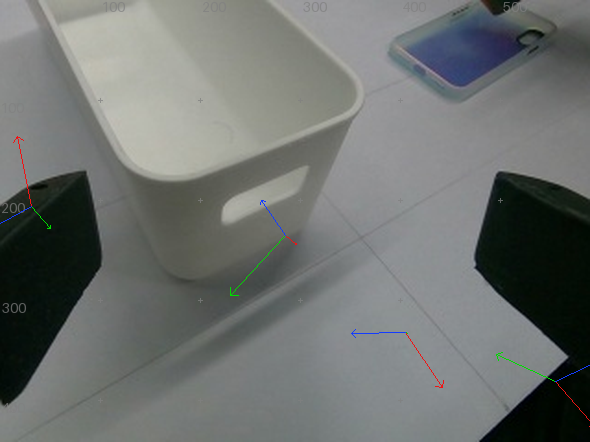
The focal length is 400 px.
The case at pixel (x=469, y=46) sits 353 mm from the camera.
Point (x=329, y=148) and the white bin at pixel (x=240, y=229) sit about 52 mm from each other.
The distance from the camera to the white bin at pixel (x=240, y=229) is 177 mm.
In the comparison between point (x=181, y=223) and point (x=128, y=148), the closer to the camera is point (x=181, y=223).
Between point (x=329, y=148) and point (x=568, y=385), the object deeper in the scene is point (x=568, y=385).
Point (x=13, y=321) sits 61 mm from the camera.
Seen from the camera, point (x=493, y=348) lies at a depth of 210 mm.
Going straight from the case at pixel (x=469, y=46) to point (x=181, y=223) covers 317 mm.
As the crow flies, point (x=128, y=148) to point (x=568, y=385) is 273 mm.
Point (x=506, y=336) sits 215 mm from the camera.
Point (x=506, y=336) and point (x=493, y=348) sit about 11 mm from each other.
